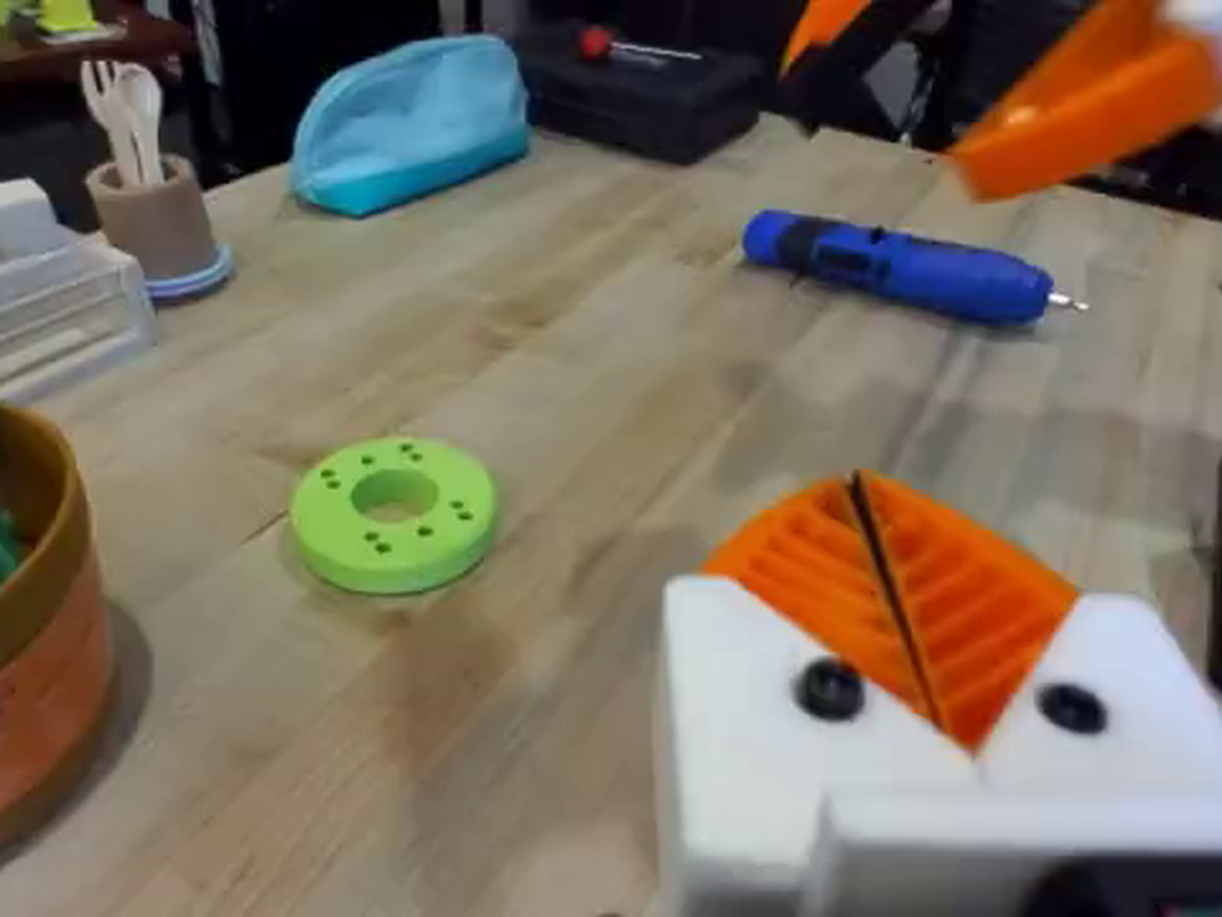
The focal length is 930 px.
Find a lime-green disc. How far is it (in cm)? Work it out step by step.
Location: (390, 513)
Endpoints: (291, 515), (495, 515)
Span in the image = 495 − 291 = 204 px
Actual span ≈ 8.6 cm
Depth = focal length × actual span ÷ span in the image = 930 × 8.6 ÷ 204 = 39.2 cm
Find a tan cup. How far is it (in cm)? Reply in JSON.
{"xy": [154, 217], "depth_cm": 53.1}
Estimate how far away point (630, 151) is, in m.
0.83
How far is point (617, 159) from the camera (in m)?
0.82
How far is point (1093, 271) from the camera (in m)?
0.70
